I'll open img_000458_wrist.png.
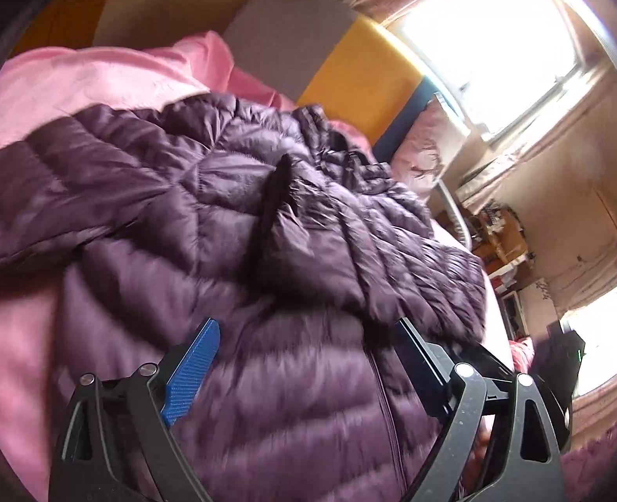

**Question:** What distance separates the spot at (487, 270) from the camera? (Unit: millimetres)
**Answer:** 1801

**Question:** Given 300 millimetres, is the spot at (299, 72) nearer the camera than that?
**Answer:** no

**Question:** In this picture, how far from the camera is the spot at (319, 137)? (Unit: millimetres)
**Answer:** 282

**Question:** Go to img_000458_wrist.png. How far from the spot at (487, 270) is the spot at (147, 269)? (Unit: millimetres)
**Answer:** 2452

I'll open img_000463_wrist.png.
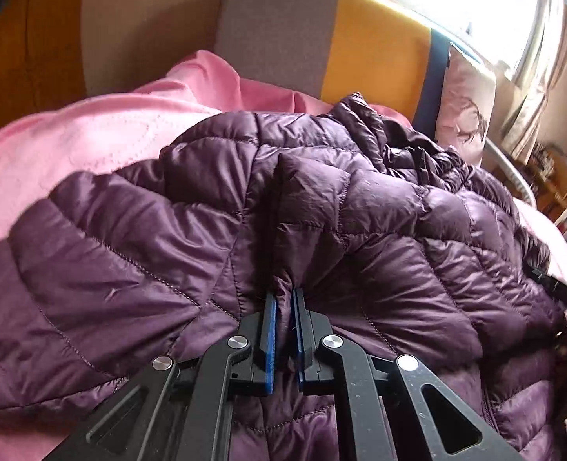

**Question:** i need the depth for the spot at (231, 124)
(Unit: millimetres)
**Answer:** 168

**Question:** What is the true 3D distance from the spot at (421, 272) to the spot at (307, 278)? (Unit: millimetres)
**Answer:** 66

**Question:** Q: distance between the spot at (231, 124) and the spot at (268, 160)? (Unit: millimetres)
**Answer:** 49

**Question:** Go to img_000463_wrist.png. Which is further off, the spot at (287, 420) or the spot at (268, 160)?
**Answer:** spot at (268, 160)

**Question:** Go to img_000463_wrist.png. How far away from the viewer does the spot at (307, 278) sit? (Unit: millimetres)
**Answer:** 120

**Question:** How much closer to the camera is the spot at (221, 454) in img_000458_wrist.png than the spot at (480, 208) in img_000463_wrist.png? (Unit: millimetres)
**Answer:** 97

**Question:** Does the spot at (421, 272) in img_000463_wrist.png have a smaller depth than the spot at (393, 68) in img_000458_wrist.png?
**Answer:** yes

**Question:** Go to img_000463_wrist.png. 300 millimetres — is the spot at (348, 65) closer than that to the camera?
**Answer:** no

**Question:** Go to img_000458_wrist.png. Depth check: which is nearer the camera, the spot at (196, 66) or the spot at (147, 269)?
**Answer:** spot at (147, 269)

